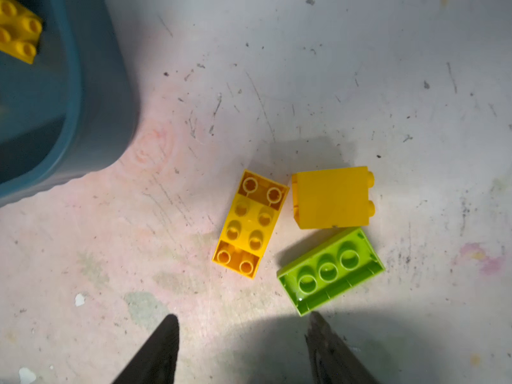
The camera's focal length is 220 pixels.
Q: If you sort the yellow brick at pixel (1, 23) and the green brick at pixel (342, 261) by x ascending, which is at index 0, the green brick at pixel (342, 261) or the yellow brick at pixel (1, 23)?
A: The yellow brick.
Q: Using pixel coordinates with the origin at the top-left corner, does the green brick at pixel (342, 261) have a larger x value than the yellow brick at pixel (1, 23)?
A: Yes.
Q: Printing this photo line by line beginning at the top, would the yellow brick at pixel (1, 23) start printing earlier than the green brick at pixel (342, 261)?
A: Yes.
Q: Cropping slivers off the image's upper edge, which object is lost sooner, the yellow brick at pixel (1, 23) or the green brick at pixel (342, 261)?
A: The yellow brick.
